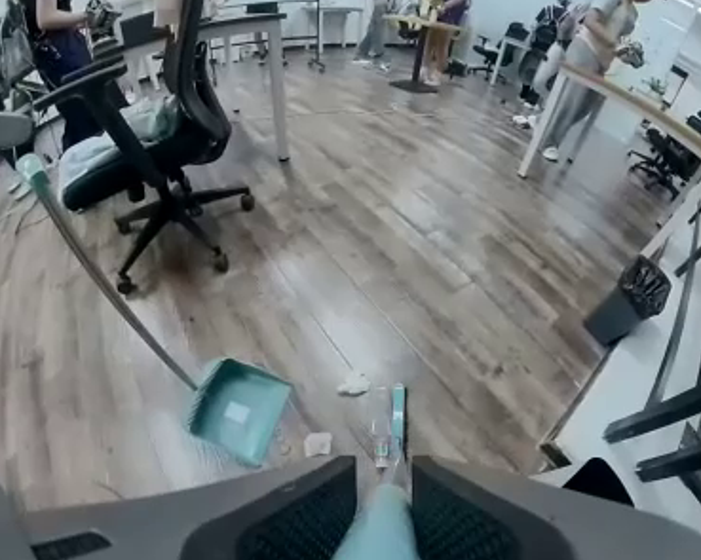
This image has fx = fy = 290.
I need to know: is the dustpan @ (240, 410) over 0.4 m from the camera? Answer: yes
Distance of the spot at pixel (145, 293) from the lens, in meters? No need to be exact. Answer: 1.00 m
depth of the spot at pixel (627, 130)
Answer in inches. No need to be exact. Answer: 116 in
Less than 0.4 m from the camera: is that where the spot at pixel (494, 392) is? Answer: no
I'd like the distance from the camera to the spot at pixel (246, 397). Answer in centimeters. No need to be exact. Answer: 76 cm
